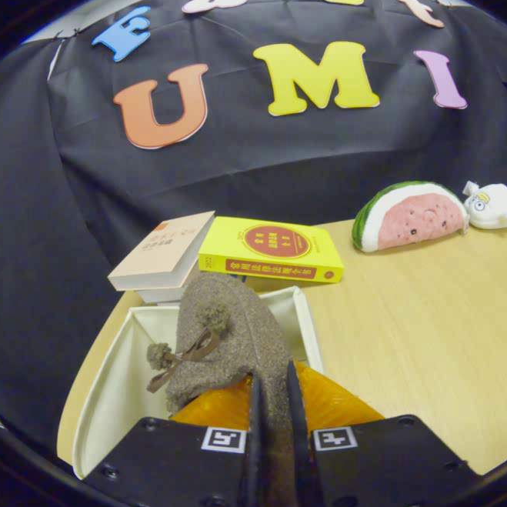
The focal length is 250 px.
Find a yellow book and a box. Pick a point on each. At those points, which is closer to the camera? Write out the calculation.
Yellow book: at (255, 248), depth ≈ 45.0 cm
Box: at (121, 401), depth ≈ 15.4 cm
Comparison: 15.4 < 45.0
Closer to the camera: box
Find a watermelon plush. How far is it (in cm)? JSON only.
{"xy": [415, 213], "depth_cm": 47.5}
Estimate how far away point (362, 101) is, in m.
0.600
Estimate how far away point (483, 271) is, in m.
0.391
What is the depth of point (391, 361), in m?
0.281
